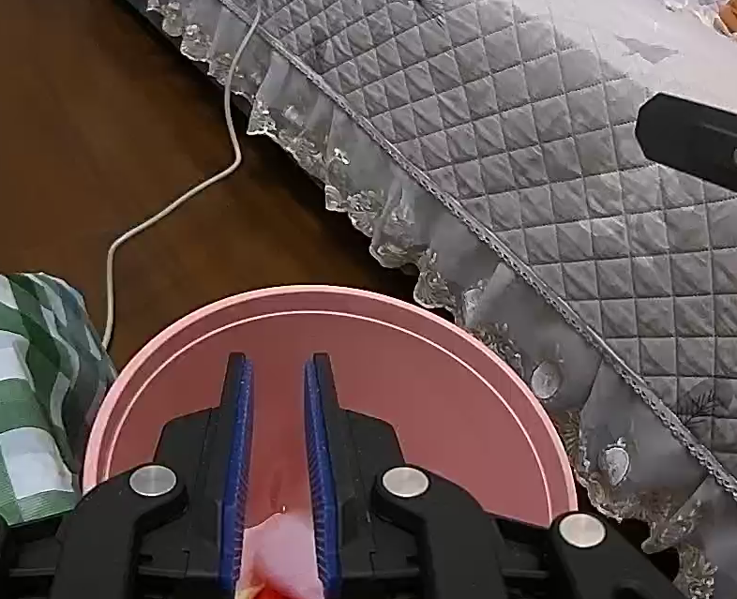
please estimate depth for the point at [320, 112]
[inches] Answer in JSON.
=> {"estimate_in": 27.9}
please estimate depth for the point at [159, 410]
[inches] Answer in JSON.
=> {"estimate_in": 11.7}
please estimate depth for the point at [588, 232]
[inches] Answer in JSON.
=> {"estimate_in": 18.9}
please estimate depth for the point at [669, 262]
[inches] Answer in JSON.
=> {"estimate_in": 16.9}
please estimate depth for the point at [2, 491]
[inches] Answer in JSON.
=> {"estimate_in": 7.0}
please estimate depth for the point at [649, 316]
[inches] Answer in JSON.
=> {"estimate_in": 18.0}
